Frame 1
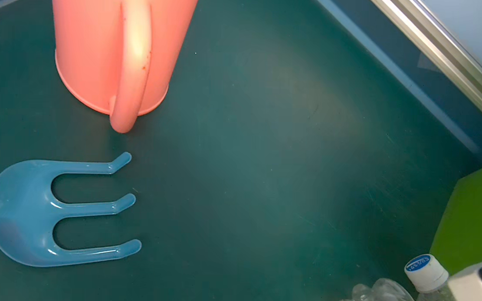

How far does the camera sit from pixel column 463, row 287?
Approximately 17.3 centimetres

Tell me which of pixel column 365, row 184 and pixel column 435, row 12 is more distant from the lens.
Pixel column 435, row 12

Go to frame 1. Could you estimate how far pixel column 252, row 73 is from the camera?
Approximately 35.3 centimetres

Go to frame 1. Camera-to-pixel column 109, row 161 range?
Approximately 22.5 centimetres

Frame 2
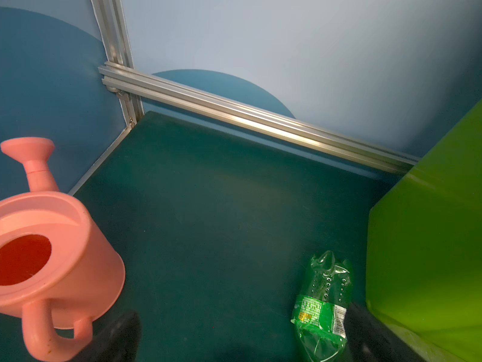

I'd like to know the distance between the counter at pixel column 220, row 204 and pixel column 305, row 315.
Approximately 20.1 centimetres

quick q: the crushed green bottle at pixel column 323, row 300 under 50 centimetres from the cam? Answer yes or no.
Yes

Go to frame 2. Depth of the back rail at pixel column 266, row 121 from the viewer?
Approximately 38.8 centimetres

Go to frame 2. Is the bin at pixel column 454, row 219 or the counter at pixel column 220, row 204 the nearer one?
The bin

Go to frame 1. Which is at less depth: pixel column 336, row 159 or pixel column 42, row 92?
Pixel column 42, row 92

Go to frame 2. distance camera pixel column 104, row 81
Approximately 38.7 centimetres

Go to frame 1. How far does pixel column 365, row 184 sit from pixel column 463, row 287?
Approximately 19.4 centimetres

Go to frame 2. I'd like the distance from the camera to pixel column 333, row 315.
Approximately 23.9 centimetres

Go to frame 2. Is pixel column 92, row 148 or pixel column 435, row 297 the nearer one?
Pixel column 435, row 297

